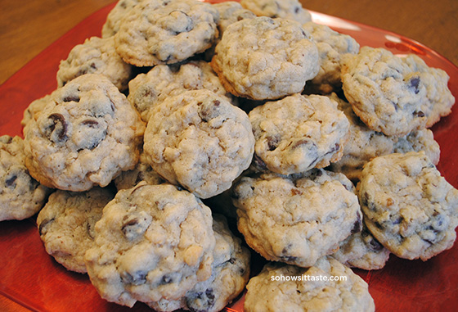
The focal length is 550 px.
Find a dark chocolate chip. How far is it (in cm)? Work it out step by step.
Pixel: (56, 128)
Edges: (56, 113), (56, 142)
Size in pixels = 142 − 113 = 29 px
Actual size ≈ 1.3 cm
Distance from the camera = focal length × actual size ÷ size in pixels = 550 × 1.3 ÷ 29 = 24.7 cm
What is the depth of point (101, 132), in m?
0.25
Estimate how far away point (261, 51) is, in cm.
26.9
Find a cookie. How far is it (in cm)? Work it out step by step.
Pixel: (150, 246)
Edges: (93, 283), (208, 208)
Size in pixels = √((208 − 93)² + (283 − 208)²) = 137 px
Actual size ≈ 5.8 cm
Distance from the camera = focal length × actual size ÷ size in pixels = 550 × 5.8 ÷ 137 = 23.3 cm
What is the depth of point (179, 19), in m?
0.28
